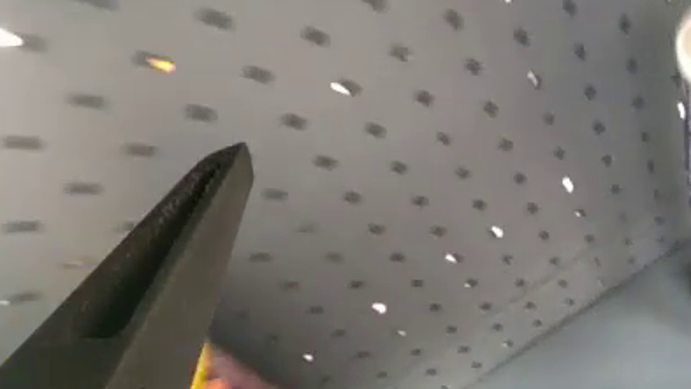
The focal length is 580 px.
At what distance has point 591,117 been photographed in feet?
0.893

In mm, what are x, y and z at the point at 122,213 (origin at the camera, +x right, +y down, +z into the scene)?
(-83, 7, 230)

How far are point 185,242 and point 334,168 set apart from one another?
0.150 meters

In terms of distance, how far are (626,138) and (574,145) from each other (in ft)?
0.113

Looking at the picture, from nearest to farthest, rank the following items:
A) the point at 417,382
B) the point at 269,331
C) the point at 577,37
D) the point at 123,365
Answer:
1. the point at 123,365
2. the point at 577,37
3. the point at 269,331
4. the point at 417,382

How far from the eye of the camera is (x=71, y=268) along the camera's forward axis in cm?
23.7

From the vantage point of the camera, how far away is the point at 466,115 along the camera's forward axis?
0.251 meters

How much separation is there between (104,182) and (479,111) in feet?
0.500

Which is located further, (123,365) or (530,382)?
(530,382)

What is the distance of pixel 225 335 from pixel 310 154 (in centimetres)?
10.2

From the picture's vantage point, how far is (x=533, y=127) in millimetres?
266

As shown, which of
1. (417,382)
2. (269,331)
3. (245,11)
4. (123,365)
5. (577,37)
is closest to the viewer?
(123,365)

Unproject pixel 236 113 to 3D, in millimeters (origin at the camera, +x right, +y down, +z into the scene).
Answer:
(-39, -30, 221)

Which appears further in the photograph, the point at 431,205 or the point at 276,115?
the point at 431,205

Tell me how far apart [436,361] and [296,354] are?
91mm

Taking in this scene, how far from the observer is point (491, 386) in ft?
1.189

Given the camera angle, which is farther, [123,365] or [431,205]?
[431,205]

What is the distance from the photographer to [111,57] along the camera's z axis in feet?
0.649

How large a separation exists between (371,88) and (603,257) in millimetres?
200

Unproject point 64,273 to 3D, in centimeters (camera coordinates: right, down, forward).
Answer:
(-10.7, 3.1, 23.8)

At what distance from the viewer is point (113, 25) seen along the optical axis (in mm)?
193

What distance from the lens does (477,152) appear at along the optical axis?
0.264 m

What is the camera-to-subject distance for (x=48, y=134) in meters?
0.206
